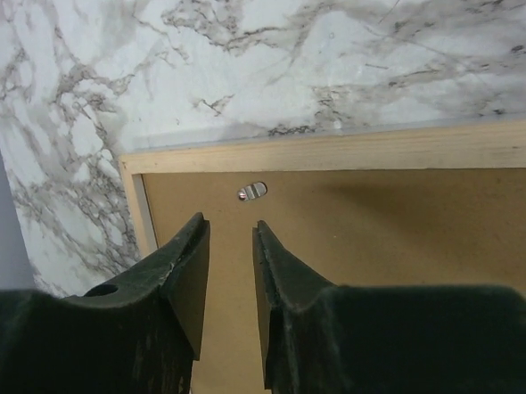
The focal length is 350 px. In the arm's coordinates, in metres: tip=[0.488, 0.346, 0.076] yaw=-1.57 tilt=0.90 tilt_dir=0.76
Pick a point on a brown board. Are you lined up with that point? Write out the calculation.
Brown board: pixel (422, 226)
Going straight down, the gripper lands at: (289, 202)
Offset right in the picture ≈ 0.063 m
Offset up in the picture ≈ 0.002 m
Picture right, in the arm's axes = (cos(yaw), sin(yaw)) = (cos(-1.57), sin(-1.57)) = (0.001, -1.000)
Picture up, in the arm's axes = (-sin(yaw), cos(yaw)) = (1.000, 0.001)
Move = offset right · picture right + offset up · picture up = 0.063 · (0.001, -1.000) + 0.002 · (1.000, 0.001) = (0.002, -0.063) m
Target = tip + move = (0.488, 0.346) + (0.002, -0.063) = (0.490, 0.283) m
Distance to move = √(0.002² + (-0.063)²) = 0.063 m
Lined up (within 0.02 m)? 0.063 ≥ 0.02, so no
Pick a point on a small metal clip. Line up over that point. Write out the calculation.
Small metal clip: pixel (253, 191)
Going straight down, the gripper lands at: (289, 202)
Offset right in the picture ≈ -0.023 m
Offset up in the picture ≈ 0.003 m
Picture right, in the arm's axes = (cos(yaw), sin(yaw)) = (cos(-1.57), sin(-1.57)) = (0.001, -1.000)
Picture up, in the arm's axes = (-sin(yaw), cos(yaw)) = (1.000, 0.001)
Move = offset right · picture right + offset up · picture up = -0.023 · (0.001, -1.000) + 0.003 · (1.000, 0.001) = (0.003, 0.023) m
Target = tip + move = (0.488, 0.346) + (0.003, 0.023) = (0.491, 0.369) m
Distance to move = √(0.003² + 0.023²) = 0.023 m
Lined up before the move (within 0.02 m)? 0.023 ≥ 0.02, so no
